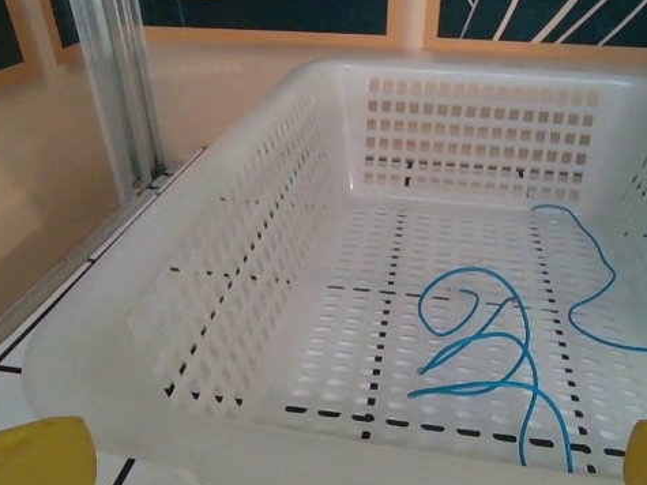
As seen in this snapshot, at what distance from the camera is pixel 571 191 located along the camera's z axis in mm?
389

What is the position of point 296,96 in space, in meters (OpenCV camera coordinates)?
(-0.017, -0.093, 0.345)

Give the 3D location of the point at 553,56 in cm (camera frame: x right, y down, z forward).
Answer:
(18.7, -15.1, 42.9)

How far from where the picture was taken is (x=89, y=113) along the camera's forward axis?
48.0 cm

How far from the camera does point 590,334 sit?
282 millimetres

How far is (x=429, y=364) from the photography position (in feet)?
0.89

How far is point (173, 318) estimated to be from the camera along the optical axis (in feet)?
0.67

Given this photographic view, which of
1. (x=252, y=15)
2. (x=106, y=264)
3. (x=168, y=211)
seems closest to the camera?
(x=106, y=264)

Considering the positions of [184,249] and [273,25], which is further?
[273,25]

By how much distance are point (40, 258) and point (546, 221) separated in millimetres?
386

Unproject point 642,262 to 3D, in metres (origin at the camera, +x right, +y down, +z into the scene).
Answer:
(0.196, 0.012, 0.320)

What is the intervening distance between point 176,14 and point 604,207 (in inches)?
15.17

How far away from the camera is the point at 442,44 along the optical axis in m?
0.44

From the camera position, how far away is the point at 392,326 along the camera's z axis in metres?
0.30

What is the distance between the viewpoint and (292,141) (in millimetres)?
335

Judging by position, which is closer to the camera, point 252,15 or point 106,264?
point 106,264

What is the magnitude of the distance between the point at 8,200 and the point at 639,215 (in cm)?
43.5

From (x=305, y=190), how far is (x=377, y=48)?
17.2cm

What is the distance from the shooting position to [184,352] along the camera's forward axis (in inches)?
8.42

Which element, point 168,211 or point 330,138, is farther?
point 330,138

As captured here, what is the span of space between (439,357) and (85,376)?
0.603ft

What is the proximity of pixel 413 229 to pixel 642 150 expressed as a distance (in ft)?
0.53

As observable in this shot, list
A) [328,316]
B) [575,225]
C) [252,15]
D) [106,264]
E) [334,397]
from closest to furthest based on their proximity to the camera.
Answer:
[106,264], [334,397], [328,316], [575,225], [252,15]
